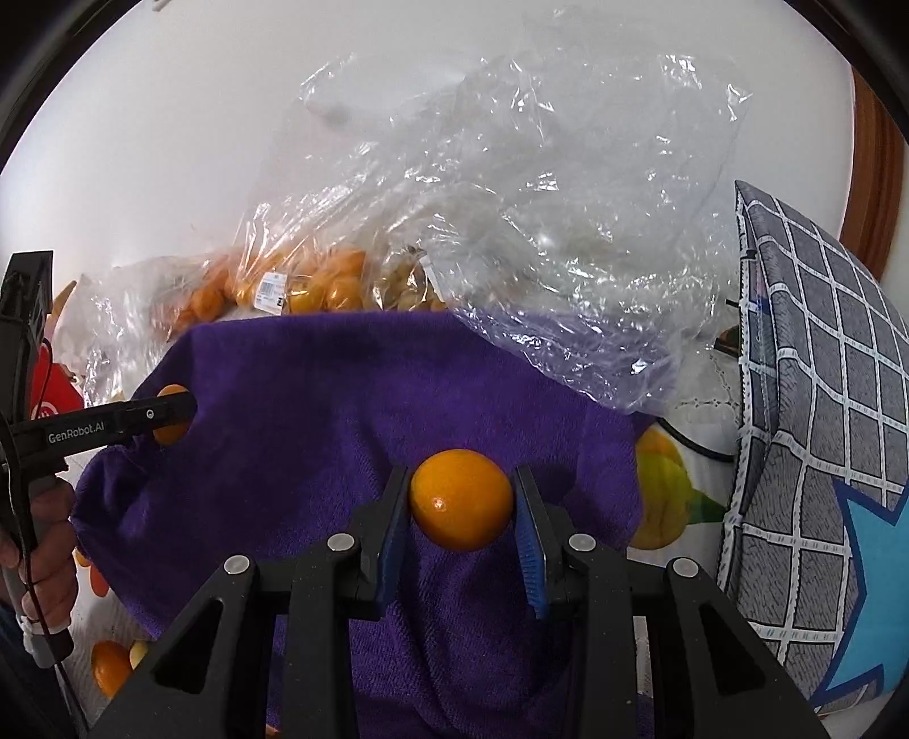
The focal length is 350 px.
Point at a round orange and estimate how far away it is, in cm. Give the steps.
Pixel: (462, 498)
Edges: (425, 534), (495, 464)
Apparent span = sqrt((495 - 425)^2 + (534 - 464)^2) = 99 px
Physical span: about 3.1 cm
Distance = focal length * physical span / apparent span = 350 * 3.1 / 99 = 11.0 cm
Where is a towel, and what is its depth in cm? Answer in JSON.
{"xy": [311, 406], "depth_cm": 20.1}
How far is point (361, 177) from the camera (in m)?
0.256
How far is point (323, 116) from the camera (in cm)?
22.1
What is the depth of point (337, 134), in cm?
23.5
